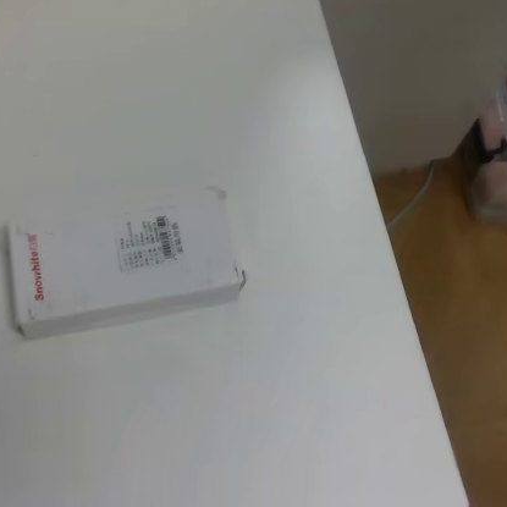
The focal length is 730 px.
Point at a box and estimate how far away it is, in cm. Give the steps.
Location: (148, 257)
Opposite edges: (13, 280), (232, 242)
Size in the image = sqrt((232 - 13)**2 + (280 - 242)**2) = 222 px
Actual size ~ 15.1 cm
Distance from the camera = focal length * actual size / size in the image = 730 * 15.1 / 222 = 49.7 cm
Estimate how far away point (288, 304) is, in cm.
53.6
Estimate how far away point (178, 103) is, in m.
0.60
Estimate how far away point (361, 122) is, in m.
1.08
